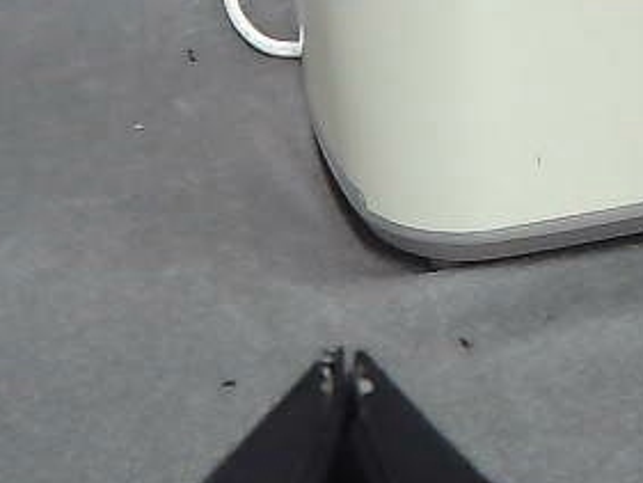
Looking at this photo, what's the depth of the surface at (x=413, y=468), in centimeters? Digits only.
9.8

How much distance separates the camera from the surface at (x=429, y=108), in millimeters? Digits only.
304

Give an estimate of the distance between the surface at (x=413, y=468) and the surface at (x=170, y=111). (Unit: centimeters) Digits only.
39.2

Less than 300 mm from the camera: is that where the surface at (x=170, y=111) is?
nope

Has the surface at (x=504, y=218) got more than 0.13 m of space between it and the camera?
yep

